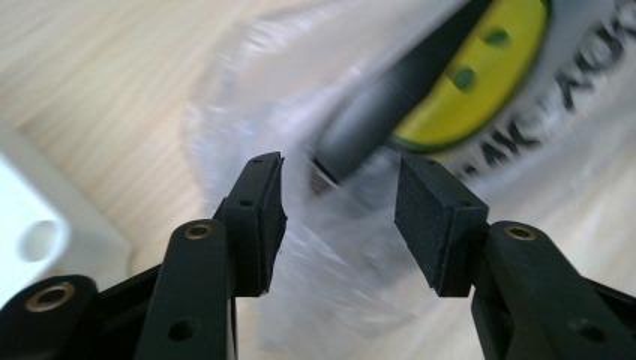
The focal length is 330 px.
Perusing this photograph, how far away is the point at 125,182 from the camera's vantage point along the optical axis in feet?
0.699

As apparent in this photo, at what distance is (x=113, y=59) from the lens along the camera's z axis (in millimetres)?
253

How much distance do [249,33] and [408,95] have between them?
15.6 cm

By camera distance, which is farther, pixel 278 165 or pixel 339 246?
pixel 339 246

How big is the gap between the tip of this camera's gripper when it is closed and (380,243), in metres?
0.082

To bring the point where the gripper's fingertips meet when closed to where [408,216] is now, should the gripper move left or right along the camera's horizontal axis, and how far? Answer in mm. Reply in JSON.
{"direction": "right", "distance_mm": 19}

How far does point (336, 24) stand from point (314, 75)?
50 millimetres

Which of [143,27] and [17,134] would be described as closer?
[17,134]

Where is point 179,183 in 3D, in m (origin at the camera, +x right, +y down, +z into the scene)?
(-0.089, 0.003, 0.210)

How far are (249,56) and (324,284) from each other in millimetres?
173

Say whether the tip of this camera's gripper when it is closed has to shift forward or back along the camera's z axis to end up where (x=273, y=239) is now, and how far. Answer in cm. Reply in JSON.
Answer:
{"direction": "back", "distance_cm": 2.2}

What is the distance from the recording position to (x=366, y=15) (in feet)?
0.808

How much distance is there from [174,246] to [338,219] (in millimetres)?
122

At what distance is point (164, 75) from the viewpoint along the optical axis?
24.3 cm

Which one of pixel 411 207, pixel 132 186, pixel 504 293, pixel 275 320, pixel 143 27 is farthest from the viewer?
pixel 143 27

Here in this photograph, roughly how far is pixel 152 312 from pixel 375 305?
0.468 ft

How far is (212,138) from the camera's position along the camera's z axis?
0.724 ft

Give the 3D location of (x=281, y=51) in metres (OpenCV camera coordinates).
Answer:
(-0.026, -0.095, 0.242)

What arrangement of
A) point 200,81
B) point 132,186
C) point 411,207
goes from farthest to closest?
point 200,81 → point 132,186 → point 411,207

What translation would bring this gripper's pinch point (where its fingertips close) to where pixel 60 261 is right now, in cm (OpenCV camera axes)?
(-10.5, 2.4, 0.7)

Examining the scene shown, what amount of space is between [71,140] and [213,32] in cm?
13.1

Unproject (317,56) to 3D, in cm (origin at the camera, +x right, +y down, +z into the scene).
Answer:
(0.1, -9.0, 23.7)

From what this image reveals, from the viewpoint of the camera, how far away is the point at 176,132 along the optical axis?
0.224m

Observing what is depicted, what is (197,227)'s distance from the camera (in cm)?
7.6

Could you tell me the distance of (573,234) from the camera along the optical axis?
0.179 m

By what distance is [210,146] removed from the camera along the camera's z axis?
0.716 feet

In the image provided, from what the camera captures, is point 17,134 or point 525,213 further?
point 17,134
